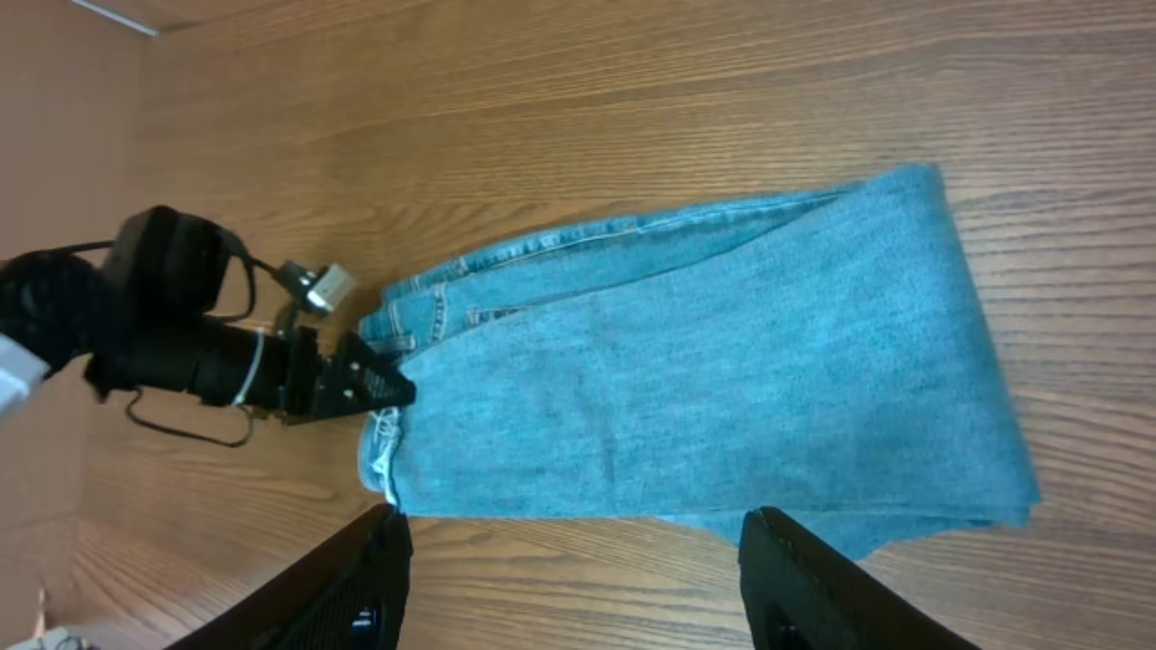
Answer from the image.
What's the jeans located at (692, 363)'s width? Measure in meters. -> Around 0.229 metres
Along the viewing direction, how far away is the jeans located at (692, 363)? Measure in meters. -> Around 0.411 metres
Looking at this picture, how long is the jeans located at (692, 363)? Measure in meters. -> Around 0.452 metres
